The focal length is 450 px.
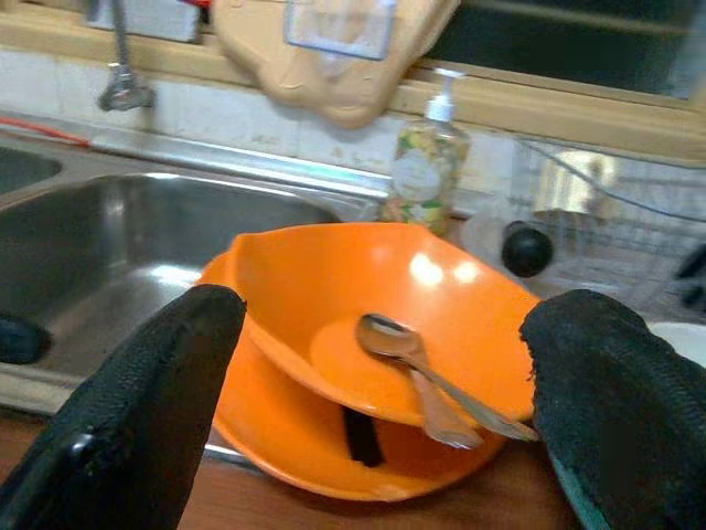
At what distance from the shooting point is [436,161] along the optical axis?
0.477 meters

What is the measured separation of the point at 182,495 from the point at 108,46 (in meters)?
0.712

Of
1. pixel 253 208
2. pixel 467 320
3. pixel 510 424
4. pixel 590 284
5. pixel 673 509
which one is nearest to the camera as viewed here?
pixel 673 509

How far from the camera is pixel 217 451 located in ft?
0.693

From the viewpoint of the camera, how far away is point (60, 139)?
2.082 ft

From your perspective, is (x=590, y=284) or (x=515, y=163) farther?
(x=515, y=163)

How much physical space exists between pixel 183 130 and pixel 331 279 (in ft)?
1.486

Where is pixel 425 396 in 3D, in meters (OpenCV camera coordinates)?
(0.031, 0.059, 0.195)

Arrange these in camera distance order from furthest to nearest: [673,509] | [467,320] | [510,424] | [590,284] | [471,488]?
1. [590,284]
2. [467,320]
3. [471,488]
4. [510,424]
5. [673,509]

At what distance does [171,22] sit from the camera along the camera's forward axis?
62.0cm

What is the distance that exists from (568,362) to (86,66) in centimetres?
75.2

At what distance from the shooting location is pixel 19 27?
627mm

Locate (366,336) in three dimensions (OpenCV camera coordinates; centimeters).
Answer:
(0.9, 4.8, 29.1)

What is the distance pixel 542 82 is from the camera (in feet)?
1.988

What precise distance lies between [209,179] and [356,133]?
207mm

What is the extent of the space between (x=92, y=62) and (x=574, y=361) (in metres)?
0.747

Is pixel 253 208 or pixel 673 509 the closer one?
pixel 673 509

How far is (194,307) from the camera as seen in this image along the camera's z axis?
0.270 ft

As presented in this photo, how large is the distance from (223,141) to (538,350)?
625 millimetres

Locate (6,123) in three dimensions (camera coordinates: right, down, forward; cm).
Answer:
(-50.3, -20.1, 64.3)

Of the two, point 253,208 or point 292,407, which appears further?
point 253,208

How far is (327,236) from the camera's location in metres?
0.317

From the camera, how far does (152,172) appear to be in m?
0.575
